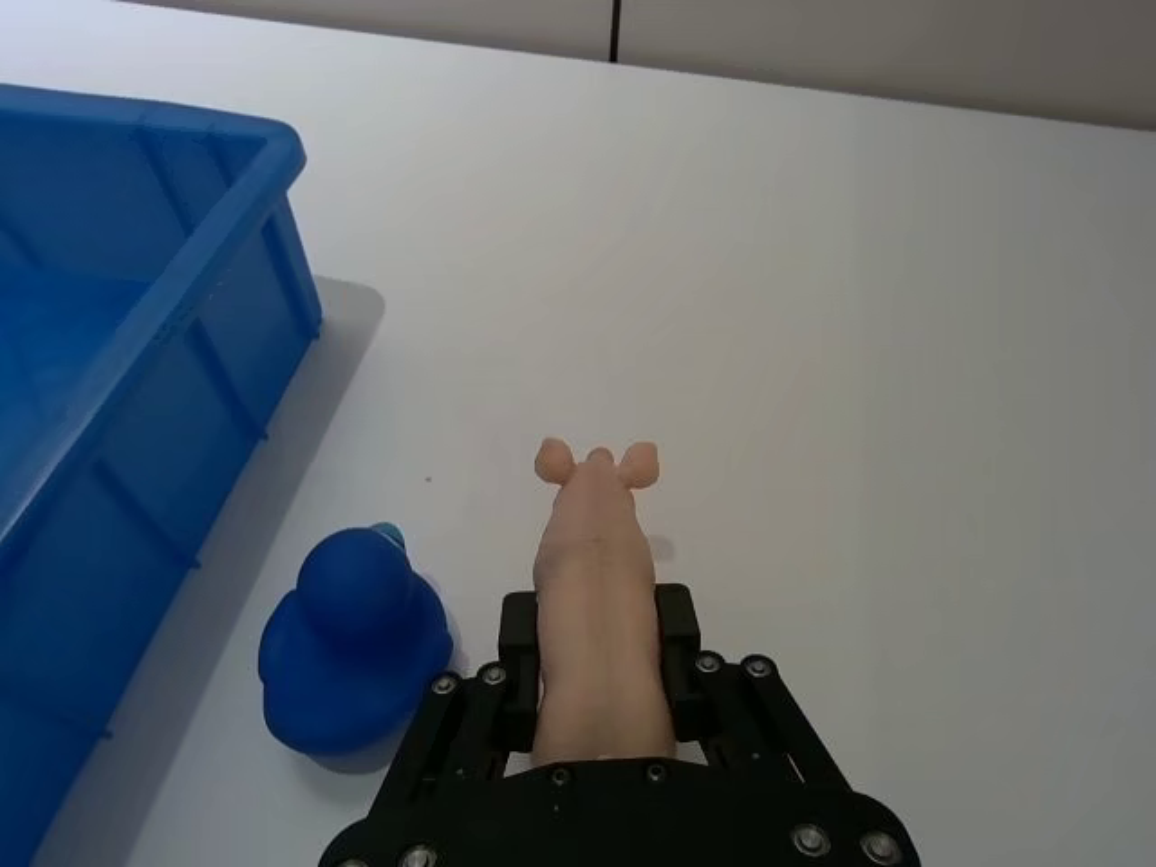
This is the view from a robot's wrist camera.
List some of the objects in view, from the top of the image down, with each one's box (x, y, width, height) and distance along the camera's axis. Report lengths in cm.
blue plastic bin: [0, 87, 322, 780]; 17.6 cm
blue rubber duck: [258, 524, 195, 233]; 16.1 cm

